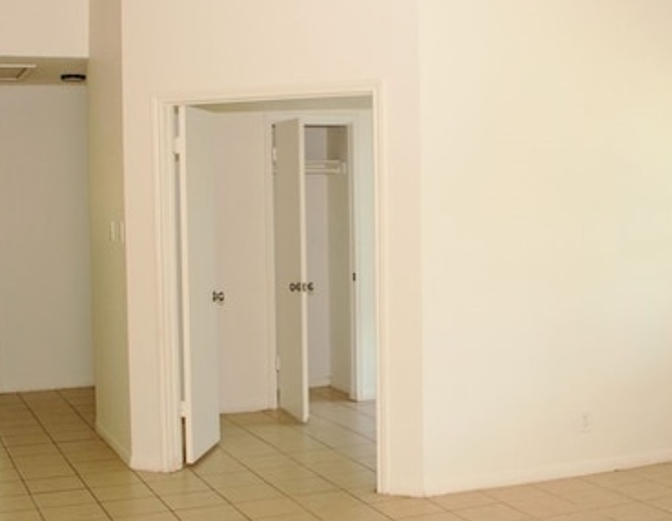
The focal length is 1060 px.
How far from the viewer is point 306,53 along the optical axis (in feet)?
18.1

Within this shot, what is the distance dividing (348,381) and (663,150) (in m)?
3.11

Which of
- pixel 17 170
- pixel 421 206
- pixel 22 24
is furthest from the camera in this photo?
pixel 17 170

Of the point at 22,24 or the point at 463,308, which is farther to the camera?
the point at 22,24

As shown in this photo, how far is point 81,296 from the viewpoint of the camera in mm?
8769

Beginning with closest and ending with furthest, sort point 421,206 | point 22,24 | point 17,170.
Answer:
point 421,206 < point 22,24 < point 17,170

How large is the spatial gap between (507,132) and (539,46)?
498 millimetres

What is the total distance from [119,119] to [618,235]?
2.90 m

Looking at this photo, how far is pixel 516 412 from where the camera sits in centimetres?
566

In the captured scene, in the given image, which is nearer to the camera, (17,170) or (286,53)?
(286,53)

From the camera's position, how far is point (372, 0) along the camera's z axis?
212 inches

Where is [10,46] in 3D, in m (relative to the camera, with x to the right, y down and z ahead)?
(-2.05, -1.35, 6.66)

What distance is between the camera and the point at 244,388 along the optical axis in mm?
7612

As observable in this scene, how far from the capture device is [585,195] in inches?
227

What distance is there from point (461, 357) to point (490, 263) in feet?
1.70

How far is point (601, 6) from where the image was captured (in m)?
5.76

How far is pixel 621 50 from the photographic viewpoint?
583 centimetres

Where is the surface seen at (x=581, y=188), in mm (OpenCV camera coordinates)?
(1339, -392, 5758)

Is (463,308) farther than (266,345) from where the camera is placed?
No

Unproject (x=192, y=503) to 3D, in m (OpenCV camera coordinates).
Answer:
(-0.74, 1.24, 5.43)

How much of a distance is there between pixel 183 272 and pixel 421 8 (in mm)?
1970

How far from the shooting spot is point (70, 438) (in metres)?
6.96

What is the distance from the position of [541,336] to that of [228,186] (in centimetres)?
274
